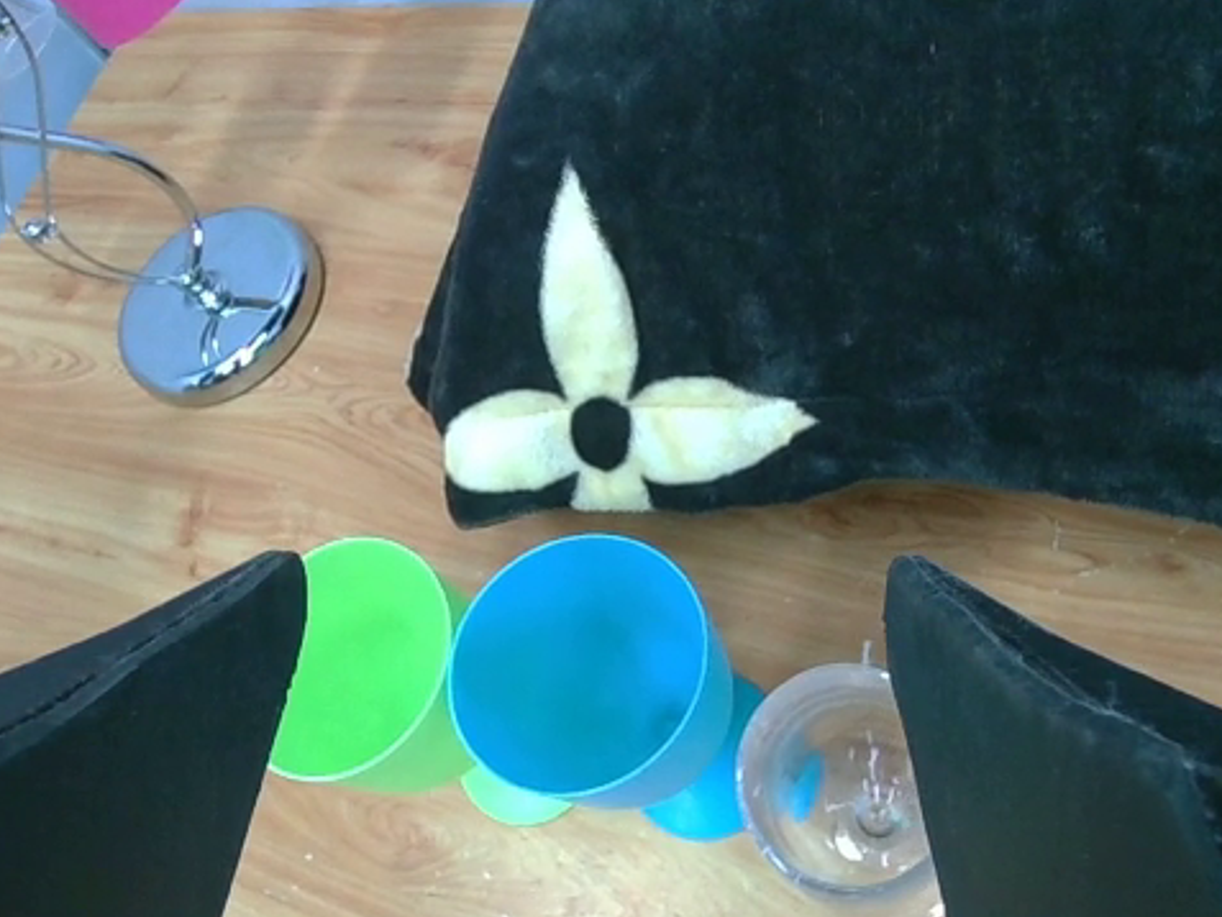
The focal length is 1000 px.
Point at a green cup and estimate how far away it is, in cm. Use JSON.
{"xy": [365, 721], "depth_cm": 38.2}
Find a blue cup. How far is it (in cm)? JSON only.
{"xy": [598, 695], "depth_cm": 37.7}
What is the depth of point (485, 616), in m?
0.327
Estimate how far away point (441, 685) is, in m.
0.314
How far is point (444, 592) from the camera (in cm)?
32.9
